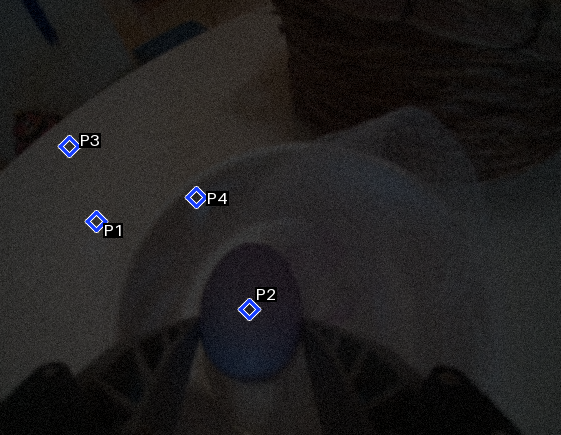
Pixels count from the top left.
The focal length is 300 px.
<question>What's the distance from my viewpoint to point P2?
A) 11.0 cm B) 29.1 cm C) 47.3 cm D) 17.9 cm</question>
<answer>A</answer>
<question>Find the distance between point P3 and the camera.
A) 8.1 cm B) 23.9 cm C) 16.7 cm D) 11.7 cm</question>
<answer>B</answer>
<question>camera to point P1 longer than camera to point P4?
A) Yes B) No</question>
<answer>A</answer>
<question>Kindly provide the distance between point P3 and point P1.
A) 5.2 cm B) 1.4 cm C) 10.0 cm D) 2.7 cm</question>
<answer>C</answer>
